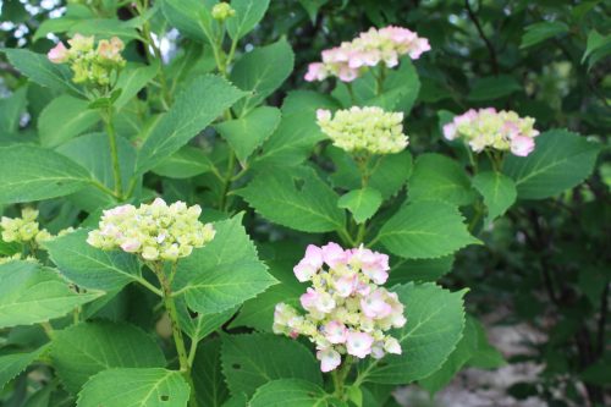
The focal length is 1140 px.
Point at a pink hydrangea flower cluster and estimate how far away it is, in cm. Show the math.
Location: (343, 304)
Edge pixels: (315, 246), (365, 356)
Apparent size = sqrt((365 - 315)^2 + (356 - 246)^2) = 121 px
Physical size ≈ 11.1 cm
Depth = focal length * physical size / apparent size = 1140 * 11.1 / 121 = 104.6 cm
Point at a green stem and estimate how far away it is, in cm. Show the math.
Location: (114, 153)
Edge pixels: (108, 109), (120, 198)
Apparent size = sqrt((120 - 108)^2 + (198 - 109)^2) = 90 px
Physical size ≈ 9.7 cm
Depth = focal length * physical size / apparent size = 1140 * 9.7 / 90 = 122.9 cm
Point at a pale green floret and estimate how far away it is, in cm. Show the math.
Location: (364, 130)
Edge pixels: (318, 122), (407, 137)
Apparent size = sqrt((407 - 318)^2 + (137 - 122)^2) = 90 px
Physical size ≈ 9.8 cm
Depth = focal length * physical size / apparent size = 1140 * 9.8 / 90 = 124.1 cm
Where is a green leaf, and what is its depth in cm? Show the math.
Location: (102, 351)
Edge pixels: (51, 357), (157, 345)
Apparent size = sqrt((157 - 51)^2 + (357 - 345)^2) = 107 px
Physical size ≈ 10.3 cm
Depth = focal length * physical size / apparent size = 1140 * 10.3 / 107 = 109.7 cm
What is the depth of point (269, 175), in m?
1.26
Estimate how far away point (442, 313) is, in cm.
110.3
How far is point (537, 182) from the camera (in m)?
1.40
